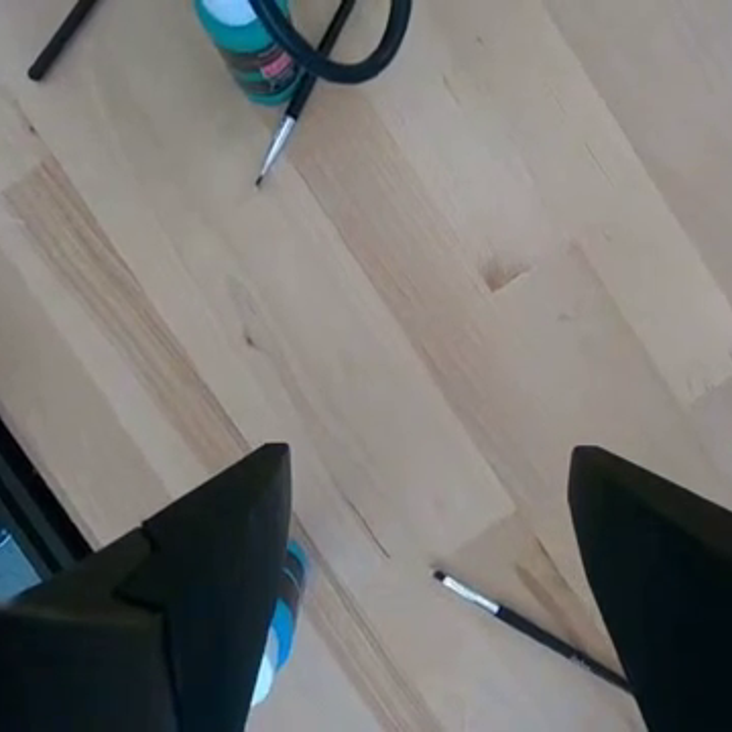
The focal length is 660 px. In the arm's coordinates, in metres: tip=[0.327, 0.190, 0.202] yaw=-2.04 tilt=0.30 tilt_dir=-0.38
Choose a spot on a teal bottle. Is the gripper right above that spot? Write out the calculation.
Teal bottle: pixel (263, 68)
Spot straight below the gripper: (410, 372)
Error right in the image ≈ -0.062 m
Error up in the image ≈ 0.129 m
Image right, in the arm's axes = (cos(yaw), sin(yaw)) = (cos(-2.04), sin(-2.04)) = (-0.452, -0.892)
Image up, in the arm's axes = (-sin(yaw), cos(yaw)) = (0.892, -0.452)
Move = error right * image right + error up * image up = -0.062 * (-0.452, -0.892) + 0.129 * (0.892, -0.452) = (0.143, -0.003) m
Goal = tip + move = (0.327, 0.190) + (0.143, -0.003) = (0.470, 0.187) m
Distance to move = sqrt(0.143^2 + (-0.003)^2) = 0.143 m
Lined up (within 0.02 m)? 0.143 >= 0.02, so no
